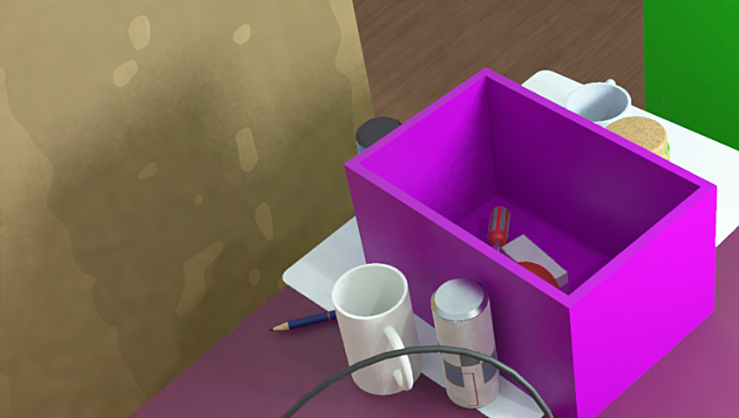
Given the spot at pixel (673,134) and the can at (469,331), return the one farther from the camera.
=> The spot at pixel (673,134).
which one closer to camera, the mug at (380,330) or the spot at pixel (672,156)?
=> The mug at (380,330).
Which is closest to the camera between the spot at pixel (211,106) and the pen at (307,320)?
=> The pen at (307,320).
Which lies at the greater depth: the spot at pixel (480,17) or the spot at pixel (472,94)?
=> The spot at pixel (480,17).
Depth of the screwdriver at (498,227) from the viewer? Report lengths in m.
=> 1.37 m.
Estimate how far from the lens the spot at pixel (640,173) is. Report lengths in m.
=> 1.23 m.
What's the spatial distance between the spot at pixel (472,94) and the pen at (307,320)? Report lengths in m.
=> 0.30 m.
